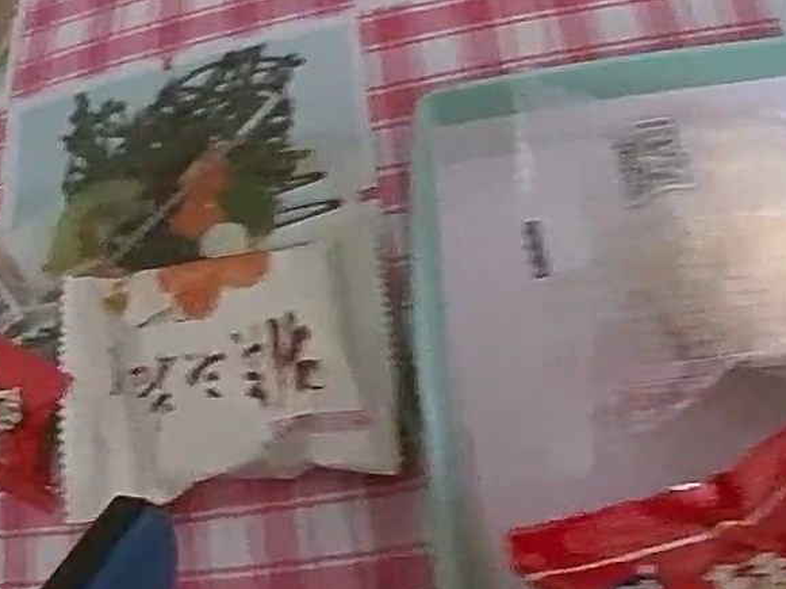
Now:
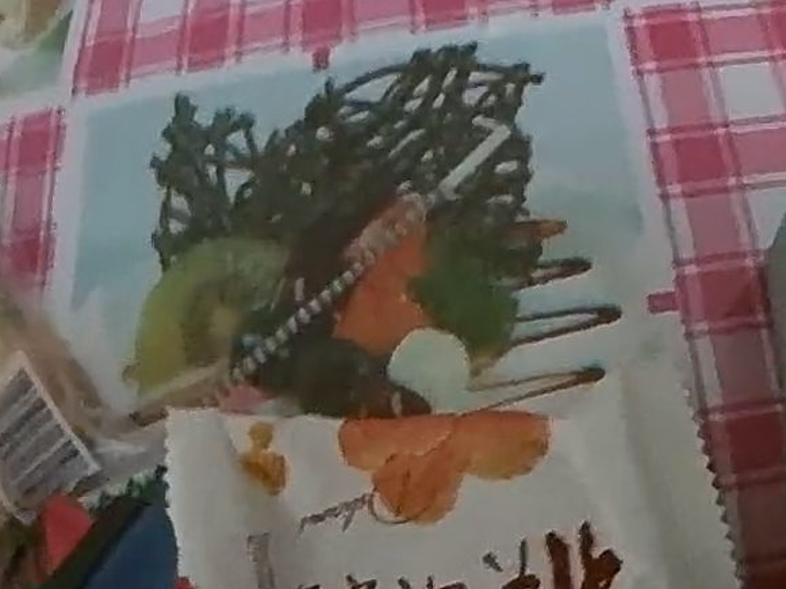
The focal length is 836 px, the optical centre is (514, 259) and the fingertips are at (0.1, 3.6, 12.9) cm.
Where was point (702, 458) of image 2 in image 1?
[379, 281]
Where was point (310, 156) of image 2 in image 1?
[159, 124]
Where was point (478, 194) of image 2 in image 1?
[259, 138]
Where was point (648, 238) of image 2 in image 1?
[363, 155]
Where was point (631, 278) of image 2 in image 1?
[350, 180]
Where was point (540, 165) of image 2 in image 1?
[298, 117]
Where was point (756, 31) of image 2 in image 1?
[450, 15]
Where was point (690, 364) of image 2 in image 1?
[384, 230]
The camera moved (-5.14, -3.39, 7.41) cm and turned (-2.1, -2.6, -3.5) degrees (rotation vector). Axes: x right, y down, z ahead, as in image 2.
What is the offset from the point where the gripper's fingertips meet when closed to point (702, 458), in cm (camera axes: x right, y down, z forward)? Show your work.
Match in image 1: (379, 281)
Lens distortion: small
With the camera's turn undone = (379, 281) rotated by (2.1, 2.6, 3.5) degrees = (418, 243)
Disparity in x = 418 - 702 = -284 px
Pixels from centre = 418 - 514 = -96 px
Depth = (focal length * move right - pixels from centre * move ahead) / disparity = (836 * (-5.14) - (-96) * 7.41) / (-284) = (-4297.04 - (-711.36)) / (-284) = -3585.68 / (-284) = 12.6 cm
Right of the camera = (x - centre x) * depth / focal length = (702 - 514) * 12.6 / 836 = 2.8 cm
Down from the camera = (y - centre y) * depth / focal length = (458 - 259) * 12.6 / 836 = 3.0 cm
From the fingertips = (right, down, depth) - fingertips = (2.8, 3.0, 12.6) - (0.1, 3.6, 12.9) = (2.7, -0.6, -0.3) cm
Between the fingers? maybe
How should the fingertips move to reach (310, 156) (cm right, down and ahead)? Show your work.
Match in image 1: (159, 124)
Lens distortion: too large to triangulate
Depth by eye ≈ 15.4 cm
Right of the camera ≈ -3.9 cm
Down from the camera ≈ -2.0 cm
From the fingertips = (right, down, depth) - fingertips = (-3.9, -2.0, 15.4) - (0.1, 3.6, 12.9) = (-4.0, -5.6, 2.5) cm
Between the fingers? no
